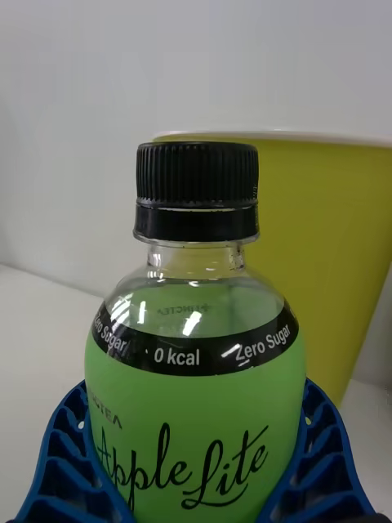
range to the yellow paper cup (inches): 7
